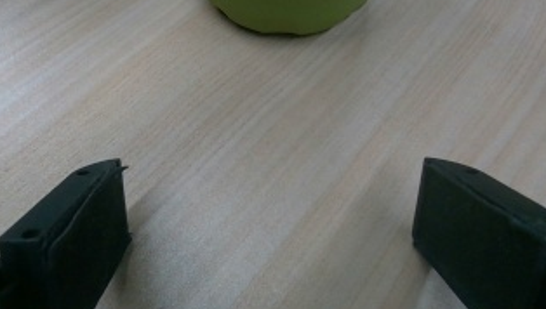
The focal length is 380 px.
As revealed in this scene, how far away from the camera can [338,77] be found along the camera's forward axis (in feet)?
0.442

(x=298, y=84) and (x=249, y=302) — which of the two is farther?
(x=298, y=84)

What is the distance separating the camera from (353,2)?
133 millimetres

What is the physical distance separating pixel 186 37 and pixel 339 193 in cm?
8.0

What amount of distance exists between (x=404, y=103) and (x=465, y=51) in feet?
0.121

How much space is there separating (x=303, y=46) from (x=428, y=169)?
2.87 inches

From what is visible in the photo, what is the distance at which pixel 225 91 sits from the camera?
128 mm

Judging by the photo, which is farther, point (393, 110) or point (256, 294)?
point (393, 110)

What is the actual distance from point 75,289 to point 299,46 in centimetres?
10.9

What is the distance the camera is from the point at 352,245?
0.347 feet

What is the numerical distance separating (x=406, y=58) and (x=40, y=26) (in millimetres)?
138

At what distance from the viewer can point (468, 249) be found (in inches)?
3.03

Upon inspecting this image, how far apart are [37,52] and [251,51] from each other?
0.256 ft

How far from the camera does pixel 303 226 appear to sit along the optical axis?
0.107 m

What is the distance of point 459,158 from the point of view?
0.402 ft

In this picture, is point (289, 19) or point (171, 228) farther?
point (289, 19)

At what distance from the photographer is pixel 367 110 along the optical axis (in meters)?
0.129

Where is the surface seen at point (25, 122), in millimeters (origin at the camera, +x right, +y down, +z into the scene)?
(-81, -11, 116)

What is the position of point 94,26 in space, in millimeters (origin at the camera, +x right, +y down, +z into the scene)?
(-68, -49, 138)

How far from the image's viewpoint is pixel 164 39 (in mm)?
138

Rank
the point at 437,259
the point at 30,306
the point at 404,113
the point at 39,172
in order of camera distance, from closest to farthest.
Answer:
the point at 30,306
the point at 437,259
the point at 39,172
the point at 404,113

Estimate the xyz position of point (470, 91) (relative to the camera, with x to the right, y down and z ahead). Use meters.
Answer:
(0.068, -0.022, 0.136)

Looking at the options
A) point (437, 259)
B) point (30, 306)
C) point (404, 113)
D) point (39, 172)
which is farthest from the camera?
point (404, 113)
